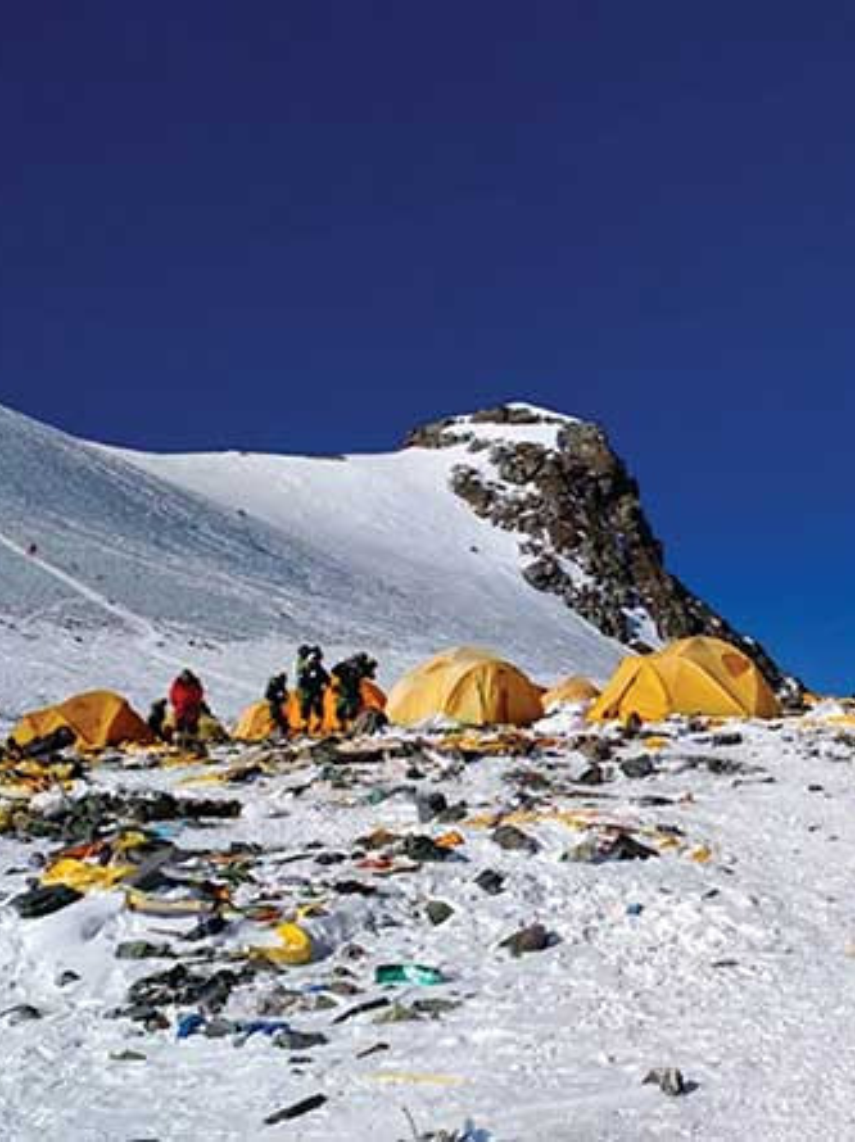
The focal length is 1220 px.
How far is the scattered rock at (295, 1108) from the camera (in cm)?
677.3
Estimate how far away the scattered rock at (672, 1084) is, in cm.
681.6
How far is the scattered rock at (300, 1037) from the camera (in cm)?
772.7
